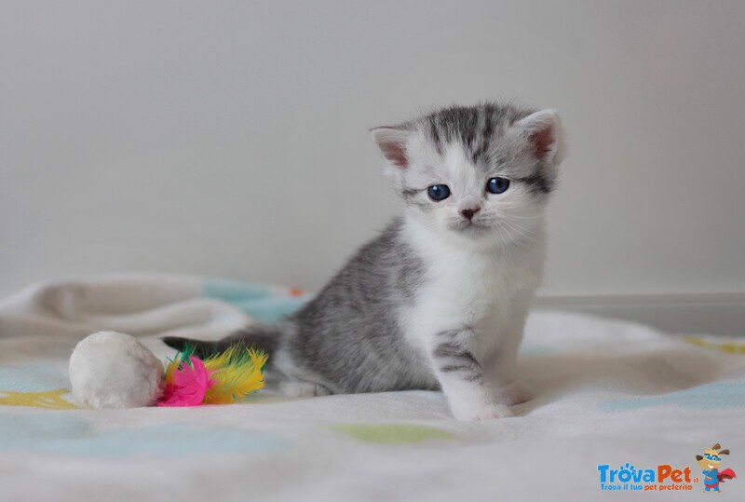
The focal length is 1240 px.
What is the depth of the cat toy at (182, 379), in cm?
49.6
